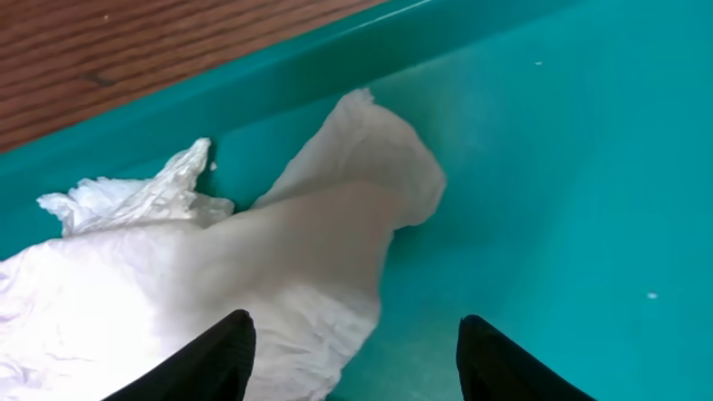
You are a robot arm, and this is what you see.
How far away from the viewer does the teal tray seen at (557, 167) sit, in cm?
=> The teal tray seen at (557, 167) sits about 11.8 cm away.
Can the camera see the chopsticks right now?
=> no
Range to the point at (56, 94), in cm?
=> Roughly 12.4 cm.
For this image, determine the depth of the point at (452, 235). Use cm.
=> Roughly 12.3 cm.
Point to a crumpled napkin, then give the depth in cm.
=> (223, 267), 10.4 cm
